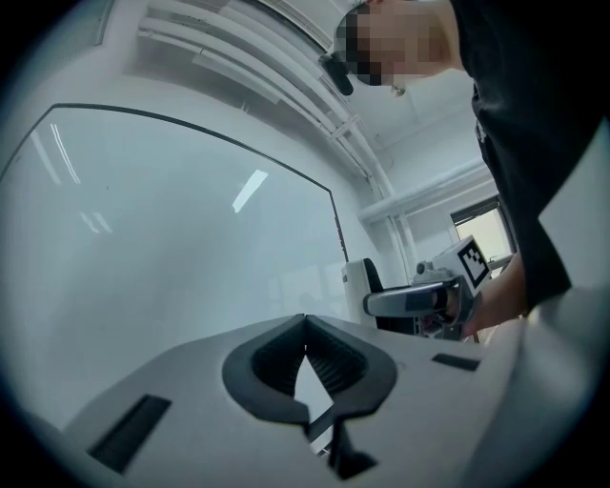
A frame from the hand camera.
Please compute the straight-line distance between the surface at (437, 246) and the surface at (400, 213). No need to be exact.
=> Approx. 70 cm
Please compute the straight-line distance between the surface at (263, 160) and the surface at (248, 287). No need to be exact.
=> Approx. 44 cm
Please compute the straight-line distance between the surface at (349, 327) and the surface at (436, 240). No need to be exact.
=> Approx. 236 cm
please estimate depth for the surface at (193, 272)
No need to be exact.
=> Approx. 23 cm
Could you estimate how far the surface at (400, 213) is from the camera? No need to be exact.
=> Approx. 183 cm
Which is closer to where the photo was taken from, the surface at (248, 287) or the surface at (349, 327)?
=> The surface at (349, 327)
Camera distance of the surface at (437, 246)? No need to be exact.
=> Approx. 159 cm
